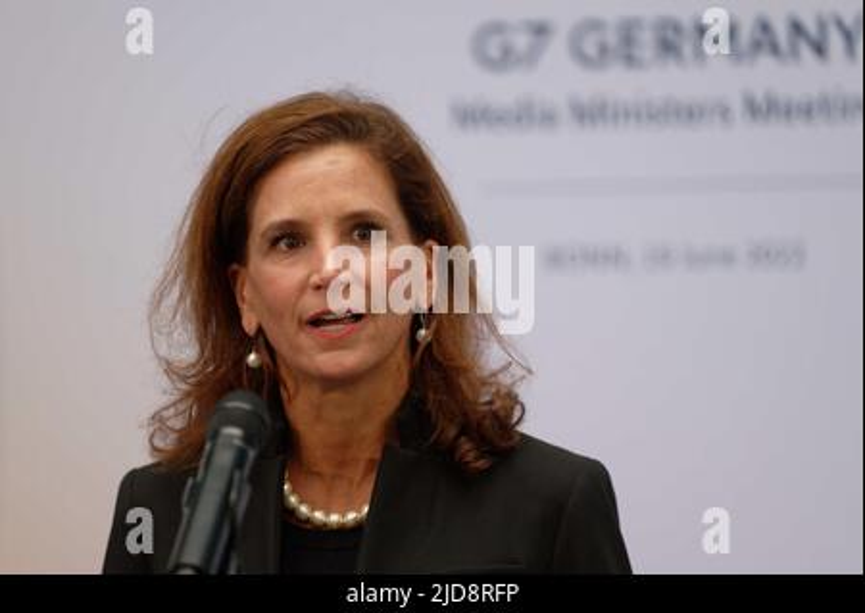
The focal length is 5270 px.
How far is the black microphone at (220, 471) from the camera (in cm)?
361.9
